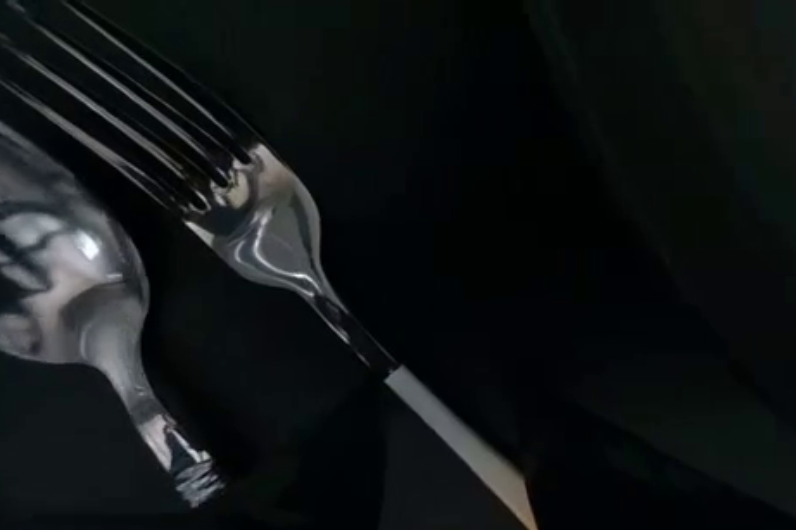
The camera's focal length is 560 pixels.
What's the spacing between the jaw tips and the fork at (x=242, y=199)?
Approximately 57 millimeters.
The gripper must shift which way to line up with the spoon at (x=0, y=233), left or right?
left
